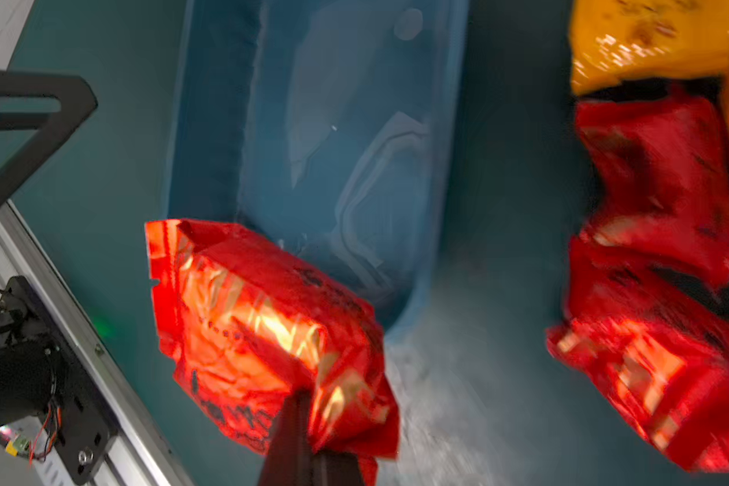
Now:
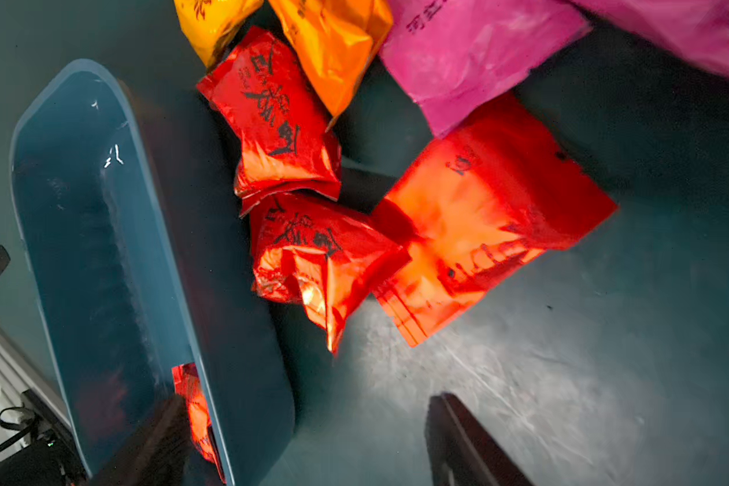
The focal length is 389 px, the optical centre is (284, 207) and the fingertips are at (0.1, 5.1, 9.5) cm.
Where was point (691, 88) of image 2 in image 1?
out of view
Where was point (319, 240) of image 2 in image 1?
[709, 340]
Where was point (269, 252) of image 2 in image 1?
[618, 319]
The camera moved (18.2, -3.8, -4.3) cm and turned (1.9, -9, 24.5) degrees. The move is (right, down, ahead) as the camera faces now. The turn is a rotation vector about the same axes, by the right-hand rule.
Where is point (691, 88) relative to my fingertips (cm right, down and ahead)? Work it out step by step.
Same point in image 1: out of view, so can't triangulate
Depth ≈ 12.2 cm
Right of the camera ≈ 12.8 cm
Down from the camera ≈ -3.5 cm
From the fingertips = (right, down, depth) - fingertips = (12.8, -3.5, 12.2) - (0.1, 5.1, 9.5) = (12.7, -8.6, 2.7) cm
Between the fingers? no
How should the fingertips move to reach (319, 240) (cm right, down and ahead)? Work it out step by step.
Same point in image 1: (709, 340)
Lens distortion: small
Corrected for the turn = (709, 340) rotated by (-1.9, 9, -24.5) degrees = (901, 138)
Shift in x = 901 - 319 = 582 px
Pixels from centre = 901 - 284 = 617 px
Depth = (focal length · move right - pixels from centre · move ahead) / shift = (389 · 18.2 - 617 · (-4.3)) / 582 = (7079.8 - (-2653.1)) / 582 = 9732.9 / 582 = 16.7 cm
Right of the camera = (x - centre x) · depth / focal length = (319 - 284) · 16.7 / 389 = 1.5 cm
Down from the camera = (y - centre y) · depth / focal length = (240 - 207) · 16.7 / 389 = 1.4 cm
From the fingertips = (right, down, depth) - fingertips = (1.5, 1.4, 16.7) - (0.1, 5.1, 9.5) = (1.4, -3.7, 7.2) cm
Between the fingers? no
